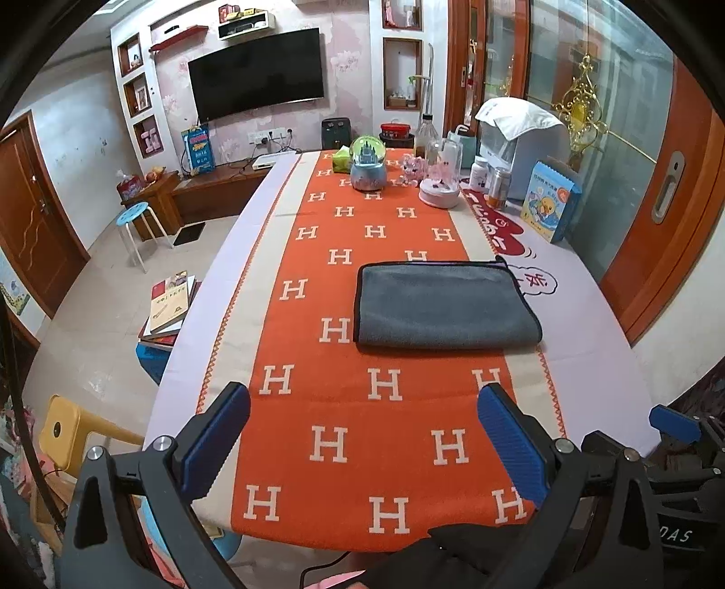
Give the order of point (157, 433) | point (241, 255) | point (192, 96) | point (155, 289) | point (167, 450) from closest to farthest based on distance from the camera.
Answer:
point (167, 450) → point (157, 433) → point (241, 255) → point (155, 289) → point (192, 96)

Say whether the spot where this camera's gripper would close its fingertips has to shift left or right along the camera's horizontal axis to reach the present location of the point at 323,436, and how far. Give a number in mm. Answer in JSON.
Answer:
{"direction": "left", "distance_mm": 47}

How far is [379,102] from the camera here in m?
1.730

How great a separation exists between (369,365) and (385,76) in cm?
220.9

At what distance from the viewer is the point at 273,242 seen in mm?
585

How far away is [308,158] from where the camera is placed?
94.0 cm

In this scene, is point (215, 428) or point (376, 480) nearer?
point (215, 428)

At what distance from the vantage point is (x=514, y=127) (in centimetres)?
52.9

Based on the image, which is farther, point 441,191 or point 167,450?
point 441,191

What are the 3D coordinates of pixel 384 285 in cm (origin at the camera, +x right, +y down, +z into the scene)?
(4.0, -3.6, 46.9)

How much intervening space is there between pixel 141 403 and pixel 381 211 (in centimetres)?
147.4

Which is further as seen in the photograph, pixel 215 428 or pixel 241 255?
pixel 241 255

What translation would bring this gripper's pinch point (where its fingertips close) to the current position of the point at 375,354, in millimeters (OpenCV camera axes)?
(22, 35, 266)

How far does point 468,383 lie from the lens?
35.9cm

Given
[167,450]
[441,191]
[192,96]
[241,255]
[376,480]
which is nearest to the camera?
[167,450]

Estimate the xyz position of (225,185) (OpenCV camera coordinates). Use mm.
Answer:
(-1094, -982, 1909)

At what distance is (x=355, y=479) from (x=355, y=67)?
2.418m

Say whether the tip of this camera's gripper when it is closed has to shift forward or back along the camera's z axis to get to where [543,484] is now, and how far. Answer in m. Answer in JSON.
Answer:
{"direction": "back", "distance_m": 0.077}

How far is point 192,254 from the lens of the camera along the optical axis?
1.839m

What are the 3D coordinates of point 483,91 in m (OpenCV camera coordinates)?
(0.619, -1.088, 0.991)

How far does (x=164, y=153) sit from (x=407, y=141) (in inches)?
87.39

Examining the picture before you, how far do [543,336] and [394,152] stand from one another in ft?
2.830

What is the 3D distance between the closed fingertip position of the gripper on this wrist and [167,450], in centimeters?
9.2

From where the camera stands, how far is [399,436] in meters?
0.318

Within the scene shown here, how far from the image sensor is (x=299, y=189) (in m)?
0.755

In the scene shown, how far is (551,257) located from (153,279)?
2.330 metres

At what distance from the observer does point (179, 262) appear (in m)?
1.795
